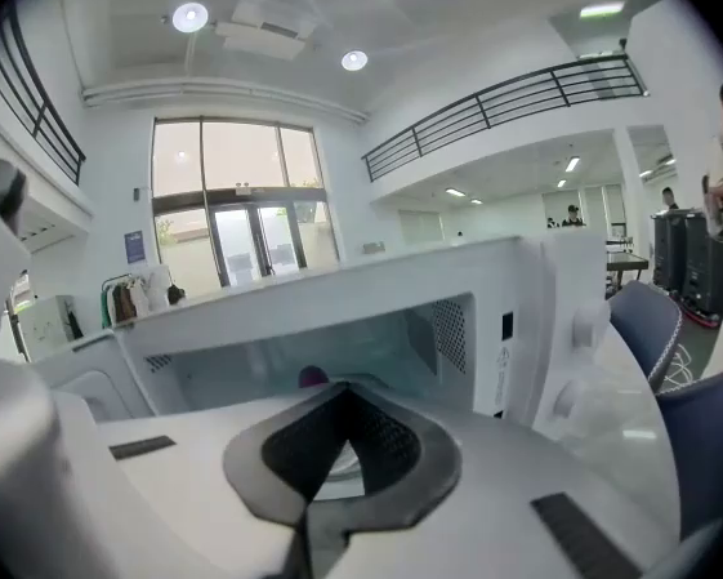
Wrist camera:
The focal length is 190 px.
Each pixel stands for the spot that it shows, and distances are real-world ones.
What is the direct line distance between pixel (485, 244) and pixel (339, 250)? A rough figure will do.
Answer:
About 14 ft
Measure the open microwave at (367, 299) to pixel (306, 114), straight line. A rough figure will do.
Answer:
About 18 ft
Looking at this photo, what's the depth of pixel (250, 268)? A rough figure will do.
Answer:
About 10 ft
